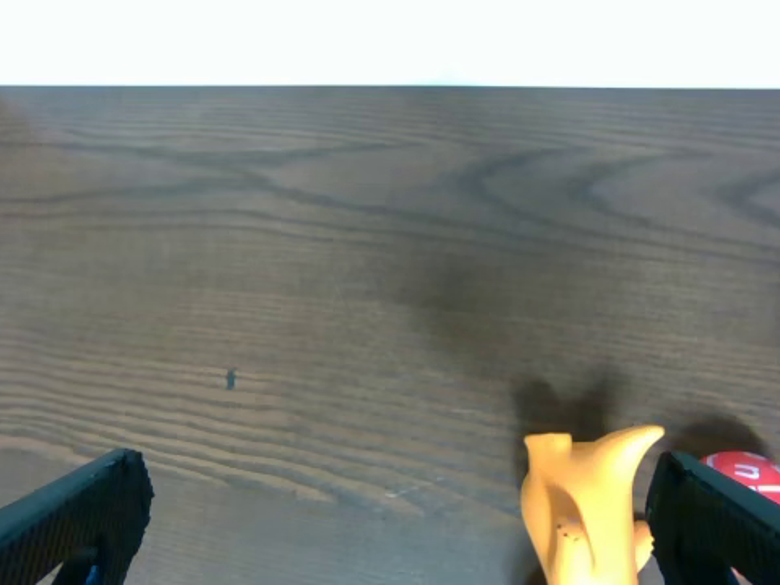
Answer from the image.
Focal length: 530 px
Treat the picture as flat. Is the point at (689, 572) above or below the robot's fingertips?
In the picture, the point at (689, 572) is below the robot's fingertips.
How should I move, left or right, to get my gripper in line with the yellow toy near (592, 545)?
The yellow toy near (592, 545)? right.
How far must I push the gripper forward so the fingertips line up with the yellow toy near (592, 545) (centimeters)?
Still 10.6 centimeters.
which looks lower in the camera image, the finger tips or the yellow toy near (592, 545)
In the camera image, the yellow toy near (592, 545) appears lower than the finger tips.
